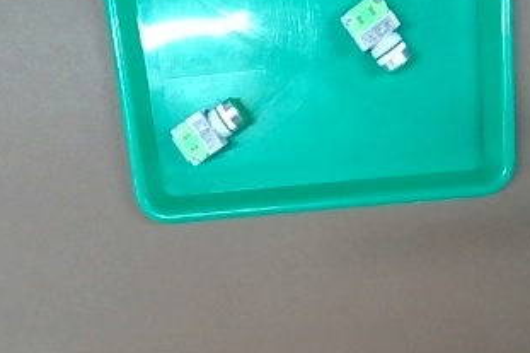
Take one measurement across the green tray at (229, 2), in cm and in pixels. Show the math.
Actual size ≈ 33.3 cm
Edges: (120, 79), (510, 36)
Apparent size = √((510 − 120)² + (79 − 36)²) = 392 px
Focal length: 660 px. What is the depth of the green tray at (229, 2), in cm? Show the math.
Distance = focal length × actual size / apparent size = 660 × 33.3 / 392 = 56.1 cm
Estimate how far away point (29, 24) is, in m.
0.58
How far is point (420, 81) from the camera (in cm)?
58.4
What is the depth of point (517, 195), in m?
0.61
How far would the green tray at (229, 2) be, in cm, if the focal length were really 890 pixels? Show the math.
Distance = focal length × actual size / apparent size = 890 × 33.3 / 392 = 75.6 cm
